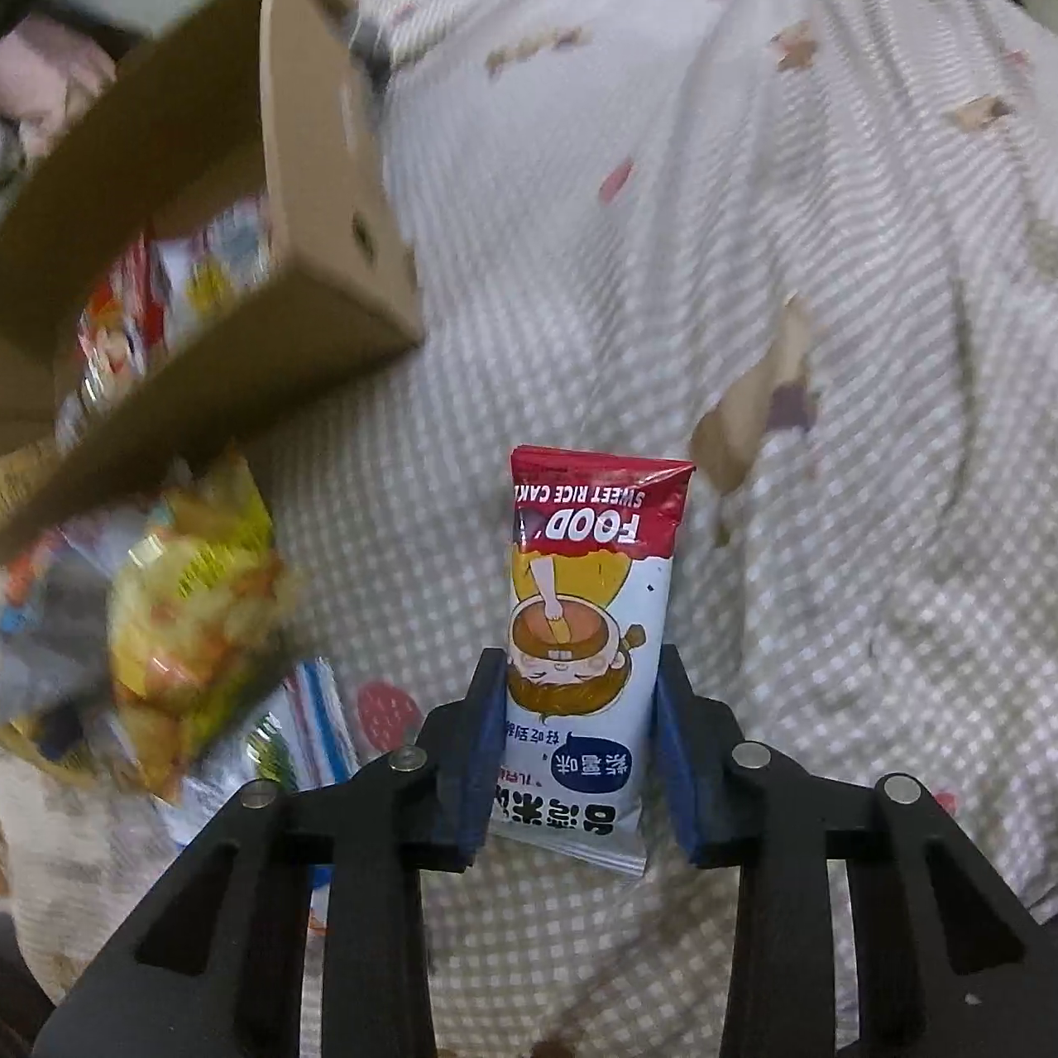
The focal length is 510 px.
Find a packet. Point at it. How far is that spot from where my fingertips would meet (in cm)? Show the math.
Where the fingertips would meet: pixel (583, 672), depth ≈ 12.9 cm
Packet: pixel (586, 647), depth ≈ 10.5 cm
Forward = object depth - fingertip depth = 10.5 - 12.9 = -2.4 cm
Right of the fingertips ≈ 0.1 cm
Down from the fingertips ≈ -1.2 cm
Total distance = √(forward² + right² + down²) = √((-2.4)² + 0.1² + (-1.2)²) = 2.7 cm
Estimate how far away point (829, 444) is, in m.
0.127
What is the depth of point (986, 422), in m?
0.113
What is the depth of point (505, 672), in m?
0.109
